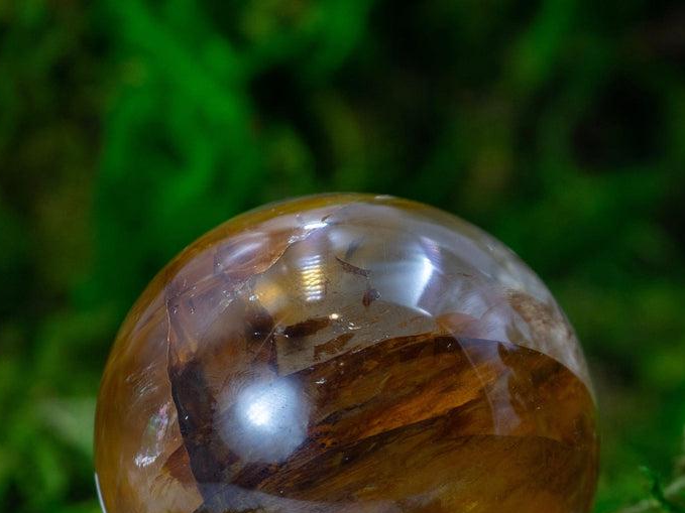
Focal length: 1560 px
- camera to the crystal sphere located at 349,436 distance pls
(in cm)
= 18.2
